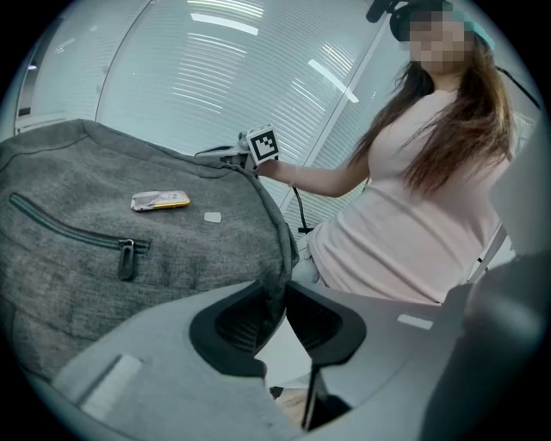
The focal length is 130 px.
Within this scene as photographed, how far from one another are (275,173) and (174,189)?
253 mm

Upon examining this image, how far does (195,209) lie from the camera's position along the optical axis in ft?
0.506

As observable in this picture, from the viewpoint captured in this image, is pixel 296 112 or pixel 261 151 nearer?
pixel 261 151

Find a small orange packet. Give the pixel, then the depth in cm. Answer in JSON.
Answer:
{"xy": [161, 201], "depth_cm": 12.1}

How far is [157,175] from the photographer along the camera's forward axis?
158mm

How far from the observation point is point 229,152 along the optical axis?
0.262 meters

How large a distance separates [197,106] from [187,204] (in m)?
0.524

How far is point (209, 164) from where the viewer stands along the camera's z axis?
24.1cm

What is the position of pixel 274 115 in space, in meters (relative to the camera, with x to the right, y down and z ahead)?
(0.001, -0.435, 0.467)

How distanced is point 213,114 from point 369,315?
2.151 ft

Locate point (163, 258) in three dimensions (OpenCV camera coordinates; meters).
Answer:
(-0.088, 0.032, 0.083)

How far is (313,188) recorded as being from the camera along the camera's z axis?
36.0 cm

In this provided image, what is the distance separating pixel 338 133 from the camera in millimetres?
554

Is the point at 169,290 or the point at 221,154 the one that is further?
the point at 221,154

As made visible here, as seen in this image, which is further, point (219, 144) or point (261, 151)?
point (219, 144)

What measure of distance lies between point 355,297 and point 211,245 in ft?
0.407

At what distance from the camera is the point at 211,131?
0.445m

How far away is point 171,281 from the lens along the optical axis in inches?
3.01
